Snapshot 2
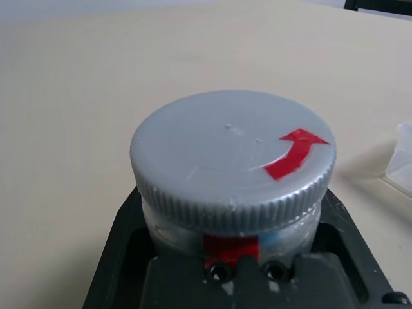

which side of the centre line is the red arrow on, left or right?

right

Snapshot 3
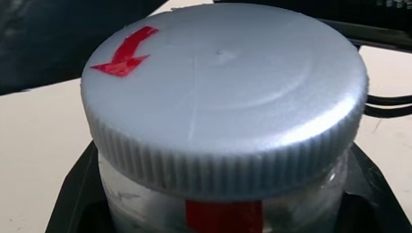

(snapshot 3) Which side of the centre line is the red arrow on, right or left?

left

